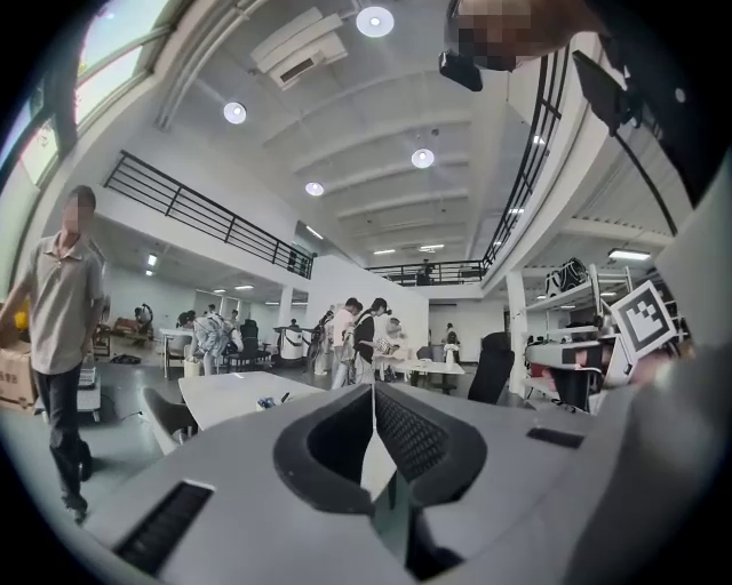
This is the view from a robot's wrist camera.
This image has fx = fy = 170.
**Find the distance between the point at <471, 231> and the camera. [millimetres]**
5850

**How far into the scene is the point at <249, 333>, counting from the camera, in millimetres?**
3390

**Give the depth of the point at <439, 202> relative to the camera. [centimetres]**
577.6

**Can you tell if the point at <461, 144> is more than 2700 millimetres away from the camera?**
yes

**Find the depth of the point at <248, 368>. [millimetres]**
3244

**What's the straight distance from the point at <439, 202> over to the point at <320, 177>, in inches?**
174.5

